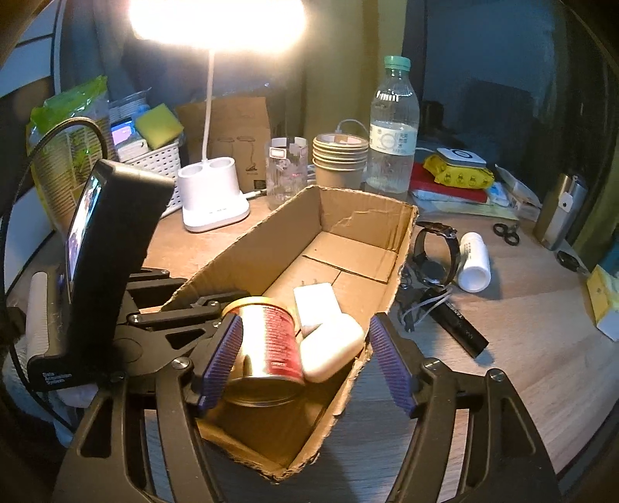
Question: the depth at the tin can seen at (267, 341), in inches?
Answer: It's 5.4 inches away.

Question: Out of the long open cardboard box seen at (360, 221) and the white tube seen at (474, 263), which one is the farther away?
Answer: The long open cardboard box is deeper.

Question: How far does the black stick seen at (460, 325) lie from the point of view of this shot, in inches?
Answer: 7.2 inches from the camera.

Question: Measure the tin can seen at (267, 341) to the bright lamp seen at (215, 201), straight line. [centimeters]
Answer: About 27.4 centimeters apart.

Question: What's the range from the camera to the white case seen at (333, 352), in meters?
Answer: The white case seen at (333, 352) sits about 0.144 meters away.

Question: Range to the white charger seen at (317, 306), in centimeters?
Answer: Estimated at 19.6 centimeters.

